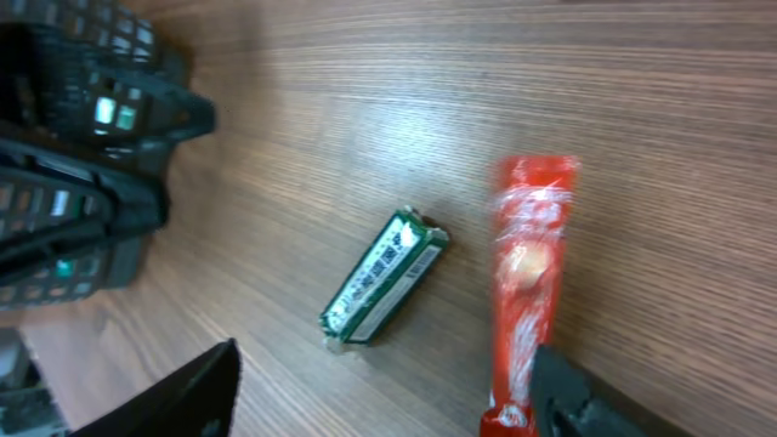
Prompt: Would the red foil packet @ column 536, row 176 have a bigger row number than the barcode @ column 425, row 260 in an image array where row 0 is the top?
Response: No

Prompt: If air were blown at the red foil packet @ column 536, row 176 from the outside inward toward the photo's middle, which way would the red foil packet @ column 536, row 176 be pushed, left or right?
Response: Left

Prompt: Reading the photo row by row from the bottom, which of the red foil packet @ column 536, row 176 or the barcode @ column 425, row 260 would you reach first?
Response: The barcode

